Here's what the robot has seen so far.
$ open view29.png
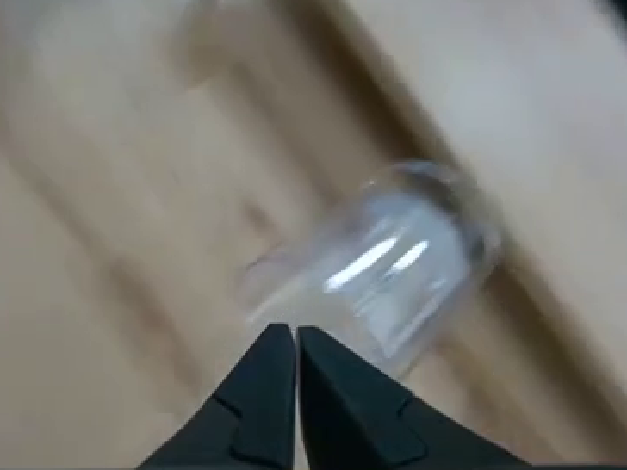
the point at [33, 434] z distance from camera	7 in
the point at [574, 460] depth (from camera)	12 in
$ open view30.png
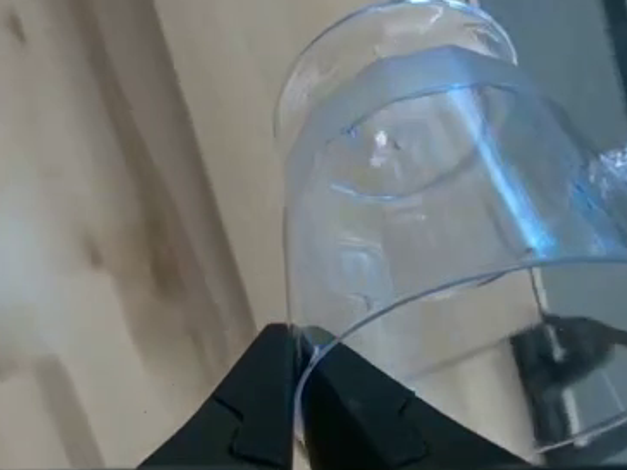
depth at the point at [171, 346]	14 in
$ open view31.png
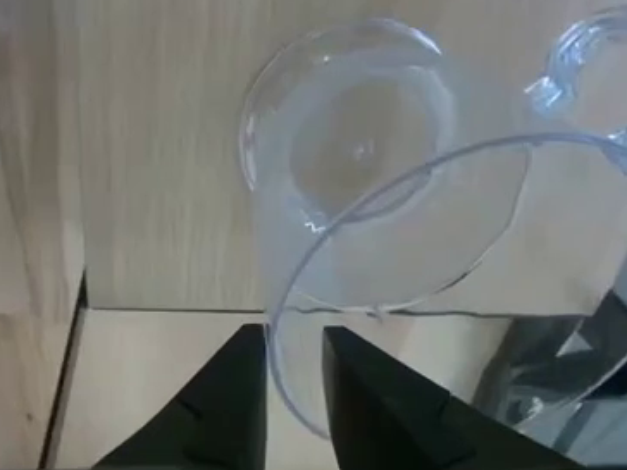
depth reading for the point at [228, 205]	7 in
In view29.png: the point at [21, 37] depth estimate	9 in
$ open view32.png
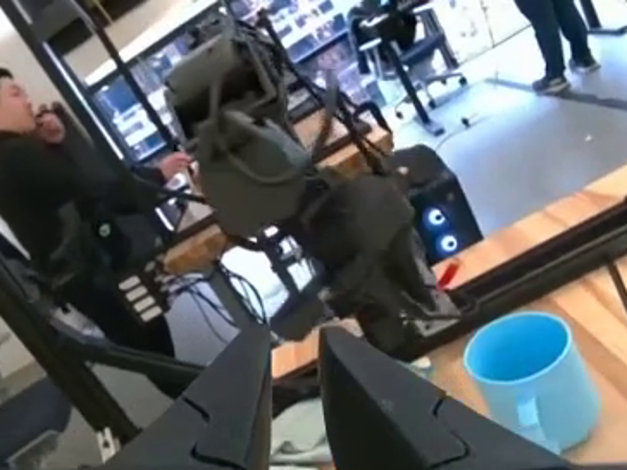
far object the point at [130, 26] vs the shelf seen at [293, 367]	The point at [130, 26]
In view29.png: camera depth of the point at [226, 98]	10 in
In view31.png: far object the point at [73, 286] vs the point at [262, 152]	The point at [73, 286]
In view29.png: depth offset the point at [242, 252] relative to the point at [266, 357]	6 in
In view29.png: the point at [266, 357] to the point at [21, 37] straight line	8 in
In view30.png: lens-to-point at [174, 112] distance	14 in
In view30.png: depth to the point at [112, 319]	14 in
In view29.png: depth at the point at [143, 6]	10 in
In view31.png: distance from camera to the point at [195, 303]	8 in
